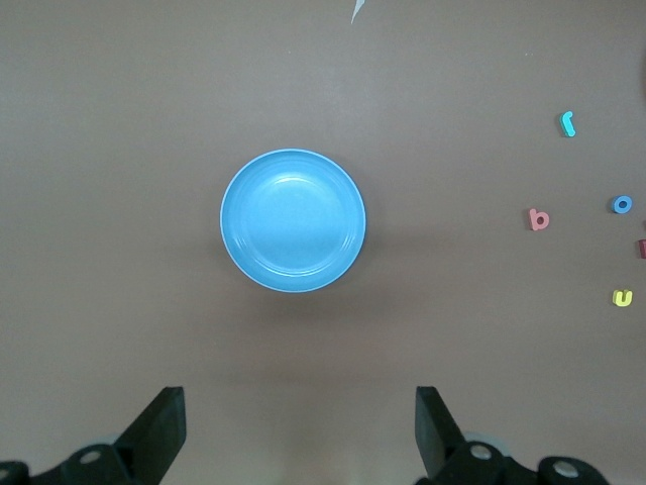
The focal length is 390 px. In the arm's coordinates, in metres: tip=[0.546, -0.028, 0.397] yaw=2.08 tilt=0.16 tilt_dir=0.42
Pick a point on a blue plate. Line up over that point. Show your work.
Blue plate: pixel (294, 219)
Where the gripper would land: (322, 221)
Offset right in the picture ~ -0.039 m
Offset up in the picture ~ 0.002 m
Picture right, in the arm's axes = (cos(yaw), sin(yaw)) = (cos(2.08), sin(2.08)) = (-0.487, 0.873)
Picture up, in the arm's axes = (-sin(yaw), cos(yaw)) = (-0.873, -0.487)
Move = offset right * picture right + offset up * picture up = -0.039 * (-0.487, 0.873) + 0.002 * (-0.873, -0.487) = (0.017, -0.035) m
Goal = tip + move = (0.546, -0.028) + (0.017, -0.035) = (0.563, -0.063) m
Length of the move = sqrt(0.017**2 + (-0.035)**2) = 0.039 m
Lined up before moving (within 0.02 m)? 0.039 >= 0.02, so no
